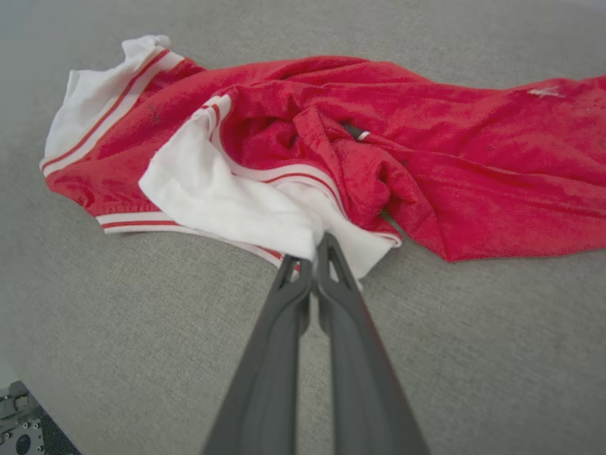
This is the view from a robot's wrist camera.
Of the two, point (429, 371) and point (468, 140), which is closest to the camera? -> Point (429, 371)
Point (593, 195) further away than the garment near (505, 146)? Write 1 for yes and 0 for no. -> 0
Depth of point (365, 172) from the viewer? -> ~16.9 cm
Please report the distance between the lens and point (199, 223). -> ~13.8 cm
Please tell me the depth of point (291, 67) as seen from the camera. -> ~20.6 cm
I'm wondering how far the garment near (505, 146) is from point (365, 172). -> ~8.7 cm
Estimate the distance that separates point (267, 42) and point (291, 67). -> ~9.9 cm
